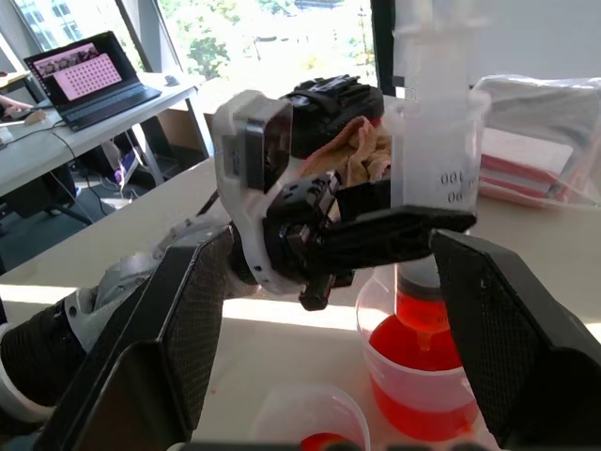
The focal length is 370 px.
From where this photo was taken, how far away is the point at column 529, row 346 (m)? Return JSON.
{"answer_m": 0.060}
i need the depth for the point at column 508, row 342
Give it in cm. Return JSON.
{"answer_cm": 6.6}
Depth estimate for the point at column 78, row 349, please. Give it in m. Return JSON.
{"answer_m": 0.228}
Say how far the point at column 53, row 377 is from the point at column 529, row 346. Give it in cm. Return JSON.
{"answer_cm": 26.6}
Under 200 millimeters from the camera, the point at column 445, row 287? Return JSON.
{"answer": true}
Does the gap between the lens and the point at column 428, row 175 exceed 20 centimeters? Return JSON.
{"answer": false}
